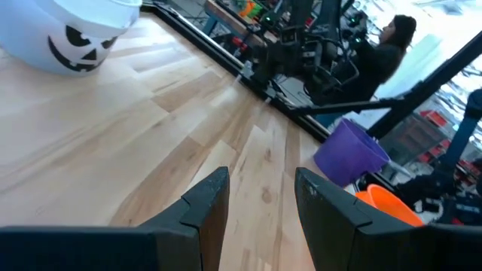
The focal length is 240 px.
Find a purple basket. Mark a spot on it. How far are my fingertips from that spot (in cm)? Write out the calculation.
Where the fingertips would meet: pixel (265, 180), depth ~ 11.0 cm
Purple basket: pixel (350, 155), depth ~ 54.0 cm
Ahead = object depth - fingertip depth = 54.0 - 11.0 = 43.0 cm
Right of the fingertips ~ 23.0 cm
Down from the fingertips ~ 2.1 cm
Total distance = sqrt(ahead**2 + right**2 + down**2) = sqrt(43.0**2 + 23.0**2 + 2.1**2) = 48.8 cm
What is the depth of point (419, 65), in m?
3.56
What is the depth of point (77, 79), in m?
0.32
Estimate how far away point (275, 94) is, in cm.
74.2
